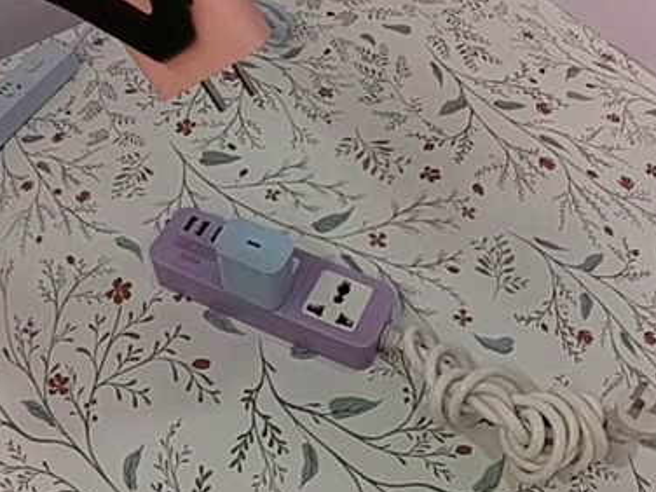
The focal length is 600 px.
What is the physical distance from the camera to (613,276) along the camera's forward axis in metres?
0.409

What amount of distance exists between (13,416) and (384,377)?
0.241 meters

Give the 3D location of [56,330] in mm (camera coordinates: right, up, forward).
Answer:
(-184, -55, 373)

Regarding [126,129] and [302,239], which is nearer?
[302,239]

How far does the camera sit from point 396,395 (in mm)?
353

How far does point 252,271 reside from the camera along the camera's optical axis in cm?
32.4

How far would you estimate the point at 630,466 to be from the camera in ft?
1.060

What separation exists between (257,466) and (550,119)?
1.287 feet

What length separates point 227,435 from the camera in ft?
1.102

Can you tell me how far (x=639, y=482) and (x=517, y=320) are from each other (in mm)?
137

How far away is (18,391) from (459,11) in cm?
56.3

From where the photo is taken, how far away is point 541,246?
424mm

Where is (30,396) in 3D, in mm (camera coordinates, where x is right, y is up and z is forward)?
(-193, -94, 344)

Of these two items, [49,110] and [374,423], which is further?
[49,110]

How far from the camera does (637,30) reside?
564 millimetres

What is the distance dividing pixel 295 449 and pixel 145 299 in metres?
0.144

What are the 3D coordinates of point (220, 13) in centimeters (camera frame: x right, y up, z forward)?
(-3.4, 7.1, 17.2)

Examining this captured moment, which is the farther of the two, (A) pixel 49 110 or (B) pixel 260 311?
(A) pixel 49 110

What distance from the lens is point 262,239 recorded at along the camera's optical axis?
0.331 metres

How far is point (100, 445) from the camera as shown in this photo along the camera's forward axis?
1.076ft

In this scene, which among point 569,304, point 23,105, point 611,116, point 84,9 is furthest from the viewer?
point 611,116

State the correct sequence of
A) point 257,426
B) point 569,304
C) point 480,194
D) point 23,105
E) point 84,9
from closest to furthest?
point 84,9, point 257,426, point 569,304, point 480,194, point 23,105

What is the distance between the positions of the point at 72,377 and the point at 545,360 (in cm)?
30.8
